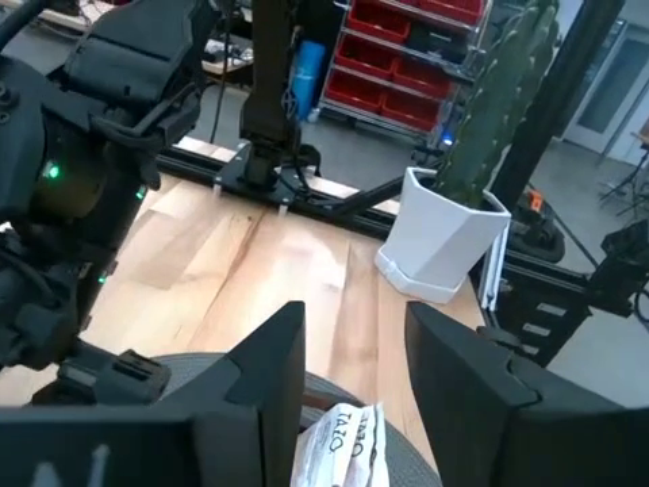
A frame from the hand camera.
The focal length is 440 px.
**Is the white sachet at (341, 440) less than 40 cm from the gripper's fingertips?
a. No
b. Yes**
b

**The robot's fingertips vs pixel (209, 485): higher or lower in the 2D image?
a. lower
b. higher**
b

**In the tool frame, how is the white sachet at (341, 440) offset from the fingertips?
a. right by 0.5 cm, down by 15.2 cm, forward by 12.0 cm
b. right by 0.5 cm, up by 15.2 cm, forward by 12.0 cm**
a

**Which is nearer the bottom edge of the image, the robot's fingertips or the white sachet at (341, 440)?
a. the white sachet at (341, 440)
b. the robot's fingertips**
a

